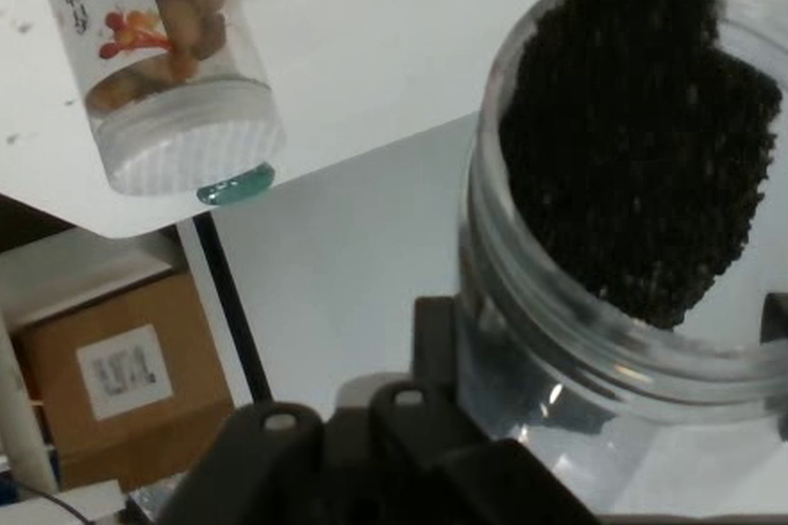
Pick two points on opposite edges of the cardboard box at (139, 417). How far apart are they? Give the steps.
Actual size: about 24.0 cm
Edges: (103, 304), (159, 479)
Size in the image = sqrt((159 - 103)^2 + (479 - 304)^2) = 184 px
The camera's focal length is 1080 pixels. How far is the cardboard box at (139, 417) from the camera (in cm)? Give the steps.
Distance from the camera = focal length * actual size / size in the image = 1080 * 24.0 / 184 = 140.9 cm
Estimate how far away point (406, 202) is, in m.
1.063
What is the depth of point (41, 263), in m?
1.292
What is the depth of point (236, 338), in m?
1.031
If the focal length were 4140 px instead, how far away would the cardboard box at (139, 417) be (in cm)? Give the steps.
Distance from the camera = focal length * actual size / size in the image = 4140 * 24.0 / 184 = 540.0 cm
